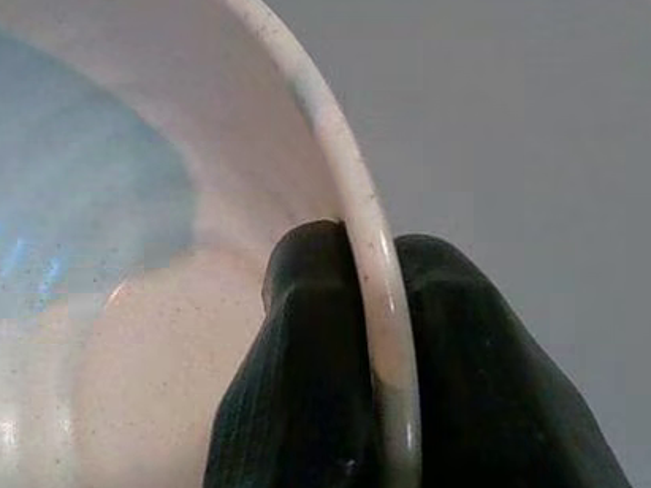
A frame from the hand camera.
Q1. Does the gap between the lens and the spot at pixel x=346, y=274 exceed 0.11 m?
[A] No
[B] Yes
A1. [A] No

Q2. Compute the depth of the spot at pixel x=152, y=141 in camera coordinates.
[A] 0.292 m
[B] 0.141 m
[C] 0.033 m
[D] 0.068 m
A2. [B] 0.141 m

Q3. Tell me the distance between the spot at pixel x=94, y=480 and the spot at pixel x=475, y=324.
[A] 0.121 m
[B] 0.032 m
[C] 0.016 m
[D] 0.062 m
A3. [A] 0.121 m

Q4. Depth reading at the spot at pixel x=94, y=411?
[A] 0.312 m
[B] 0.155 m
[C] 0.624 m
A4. [B] 0.155 m

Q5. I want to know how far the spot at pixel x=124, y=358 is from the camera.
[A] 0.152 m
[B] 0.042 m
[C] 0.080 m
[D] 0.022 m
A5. [A] 0.152 m

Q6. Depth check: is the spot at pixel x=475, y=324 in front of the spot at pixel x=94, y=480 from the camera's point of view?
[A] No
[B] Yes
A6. [B] Yes

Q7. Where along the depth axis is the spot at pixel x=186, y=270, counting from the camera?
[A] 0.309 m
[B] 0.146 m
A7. [B] 0.146 m

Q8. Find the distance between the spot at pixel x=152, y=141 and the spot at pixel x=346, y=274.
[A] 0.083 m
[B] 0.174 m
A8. [A] 0.083 m

